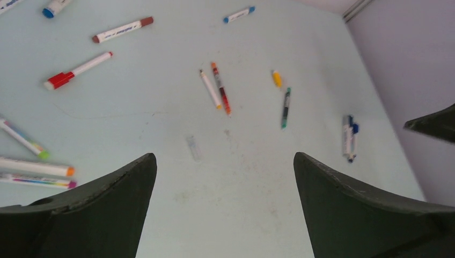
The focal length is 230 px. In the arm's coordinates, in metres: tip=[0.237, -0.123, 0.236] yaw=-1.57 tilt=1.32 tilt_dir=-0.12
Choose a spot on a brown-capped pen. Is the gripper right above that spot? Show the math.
Brown-capped pen: pixel (122, 29)
Spot straight below the gripper: (158, 199)
Gap right in the image: about -0.100 m
Gap up in the image: about 0.283 m
Image right, in the arm's axes = (cos(yaw), sin(yaw)) = (cos(-1.57), sin(-1.57)) = (0.001, -1.000)
Image up, in the arm's axes = (-sin(yaw), cos(yaw)) = (1.000, 0.001)
Move = gap right * image right + gap up * image up = -0.100 * (0.001, -1.000) + 0.283 * (1.000, 0.001) = (0.283, 0.100) m
New position = tip + move = (0.237, -0.123) + (0.283, 0.100) = (0.520, -0.023) m
Length of the move = sqrt(0.283^2 + 0.100^2) = 0.300 m
Lined up (within 0.02 m)? 0.300 >= 0.02, so no
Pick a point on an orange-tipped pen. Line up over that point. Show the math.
Orange-tipped pen: pixel (210, 88)
Spot straight below the gripper: (158, 199)
Gap right in the image: about 0.072 m
Gap up in the image: about 0.211 m
Image right, in the arm's axes = (cos(yaw), sin(yaw)) = (cos(-1.57), sin(-1.57)) = (0.001, -1.000)
Image up, in the arm's axes = (-sin(yaw), cos(yaw)) = (1.000, 0.001)
Move = gap right * image right + gap up * image up = 0.072 * (0.001, -1.000) + 0.211 * (1.000, 0.001) = (0.211, -0.072) m
New position = tip + move = (0.237, -0.123) + (0.211, -0.072) = (0.448, -0.195) m
Length of the move = sqrt(0.211^2 + (-0.072)^2) = 0.223 m
Already lined up (within 0.02 m)? 0.223 >= 0.02, so no
